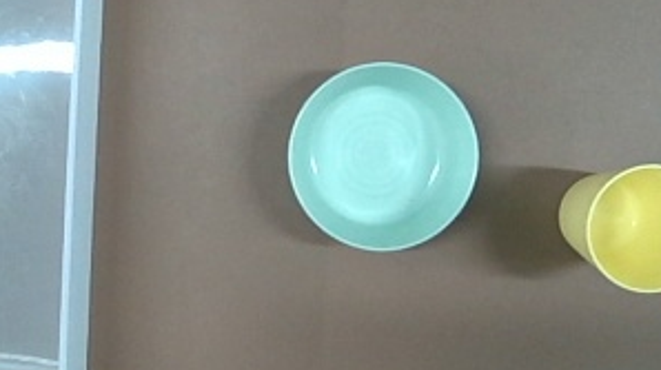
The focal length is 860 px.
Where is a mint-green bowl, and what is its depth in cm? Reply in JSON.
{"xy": [382, 153], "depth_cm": 58.7}
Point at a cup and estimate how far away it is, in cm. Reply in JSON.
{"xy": [637, 224], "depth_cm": 57.0}
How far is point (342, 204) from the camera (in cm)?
59.0
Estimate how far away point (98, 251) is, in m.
0.598
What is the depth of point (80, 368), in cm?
57.3
